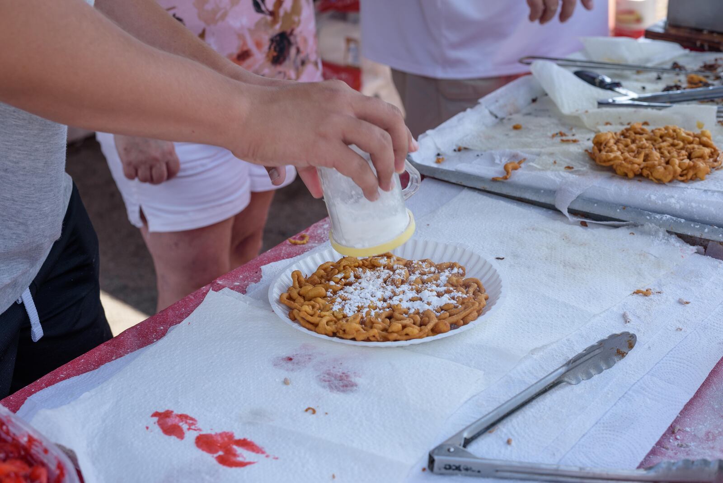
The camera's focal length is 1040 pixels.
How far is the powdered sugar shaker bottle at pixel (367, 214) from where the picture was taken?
35.4 in or so.
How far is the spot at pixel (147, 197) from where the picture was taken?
51.9 in or so.
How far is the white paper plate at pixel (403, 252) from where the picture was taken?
41.8 in or so.
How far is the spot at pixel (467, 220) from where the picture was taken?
44.4 in or so.
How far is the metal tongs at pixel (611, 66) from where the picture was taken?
55.1 in or so.
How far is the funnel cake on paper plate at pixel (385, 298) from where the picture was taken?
38.3 in or so.
